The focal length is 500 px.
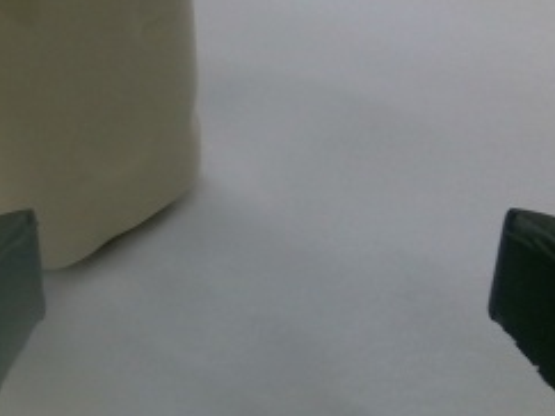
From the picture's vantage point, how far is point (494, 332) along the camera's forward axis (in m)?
0.153

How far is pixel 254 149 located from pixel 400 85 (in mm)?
88

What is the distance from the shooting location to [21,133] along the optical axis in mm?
116

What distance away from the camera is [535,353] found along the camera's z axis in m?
0.090

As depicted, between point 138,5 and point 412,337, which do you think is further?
point 412,337

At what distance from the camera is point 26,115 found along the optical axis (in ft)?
0.372

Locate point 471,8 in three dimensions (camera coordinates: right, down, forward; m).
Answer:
(0.119, -0.124, 0.318)

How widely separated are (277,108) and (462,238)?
0.101 meters

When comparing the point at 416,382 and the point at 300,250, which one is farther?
the point at 300,250

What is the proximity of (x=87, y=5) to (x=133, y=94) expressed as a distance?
2.8 centimetres

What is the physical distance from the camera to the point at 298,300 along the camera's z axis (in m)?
0.157

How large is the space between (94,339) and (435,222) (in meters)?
0.122

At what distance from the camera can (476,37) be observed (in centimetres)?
29.0

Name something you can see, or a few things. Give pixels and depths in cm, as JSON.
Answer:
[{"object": "cream cup", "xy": [23, 69], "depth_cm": 10.7}]

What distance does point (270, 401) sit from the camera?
0.438ft

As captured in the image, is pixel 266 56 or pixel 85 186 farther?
pixel 266 56

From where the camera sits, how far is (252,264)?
166mm

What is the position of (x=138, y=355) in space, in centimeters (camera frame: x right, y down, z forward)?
(-4.0, 4.2, 14.0)
